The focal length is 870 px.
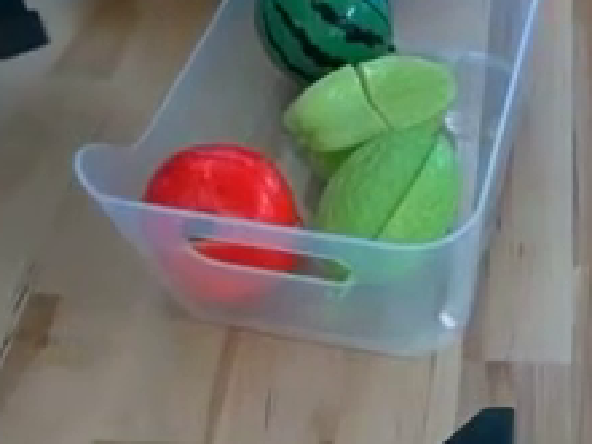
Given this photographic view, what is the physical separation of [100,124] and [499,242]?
19.6 cm

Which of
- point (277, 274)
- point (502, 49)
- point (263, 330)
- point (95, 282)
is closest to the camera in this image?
point (277, 274)

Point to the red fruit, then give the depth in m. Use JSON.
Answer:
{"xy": [220, 199], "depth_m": 0.324}

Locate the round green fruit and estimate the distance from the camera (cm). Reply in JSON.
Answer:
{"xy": [320, 9], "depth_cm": 39.9}

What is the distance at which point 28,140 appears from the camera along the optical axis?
44.5 centimetres

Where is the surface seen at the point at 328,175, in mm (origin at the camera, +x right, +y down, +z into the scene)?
(15, -19, 378)

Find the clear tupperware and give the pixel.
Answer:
(330, 159)

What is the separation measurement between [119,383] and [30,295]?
59 millimetres

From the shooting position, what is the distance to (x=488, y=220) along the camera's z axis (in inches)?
14.80

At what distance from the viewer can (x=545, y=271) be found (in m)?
0.35

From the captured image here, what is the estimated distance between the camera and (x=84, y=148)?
0.41 meters

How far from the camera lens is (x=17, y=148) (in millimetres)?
442

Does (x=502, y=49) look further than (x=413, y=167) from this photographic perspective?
Yes

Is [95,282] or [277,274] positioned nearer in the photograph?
[277,274]

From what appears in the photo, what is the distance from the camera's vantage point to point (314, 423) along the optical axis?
32.8 cm

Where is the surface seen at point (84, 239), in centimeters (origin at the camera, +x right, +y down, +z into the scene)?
(-8.5, 0.8, 40.2)

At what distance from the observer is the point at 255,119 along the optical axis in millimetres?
436

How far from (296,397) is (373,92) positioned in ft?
0.42

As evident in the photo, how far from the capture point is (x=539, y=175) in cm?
38.8

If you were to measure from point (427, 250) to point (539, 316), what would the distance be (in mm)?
79
